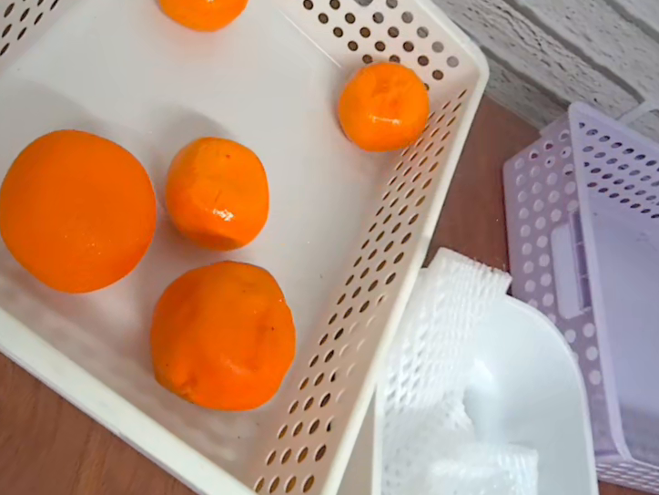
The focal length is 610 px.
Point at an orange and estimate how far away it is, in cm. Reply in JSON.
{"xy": [75, 193], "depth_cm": 28.9}
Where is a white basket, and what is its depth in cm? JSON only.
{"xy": [50, 45], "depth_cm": 37.6}
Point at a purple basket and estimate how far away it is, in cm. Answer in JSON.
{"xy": [651, 254], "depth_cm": 58.8}
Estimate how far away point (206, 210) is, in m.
0.336
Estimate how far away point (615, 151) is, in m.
0.509
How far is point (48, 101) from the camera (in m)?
0.362
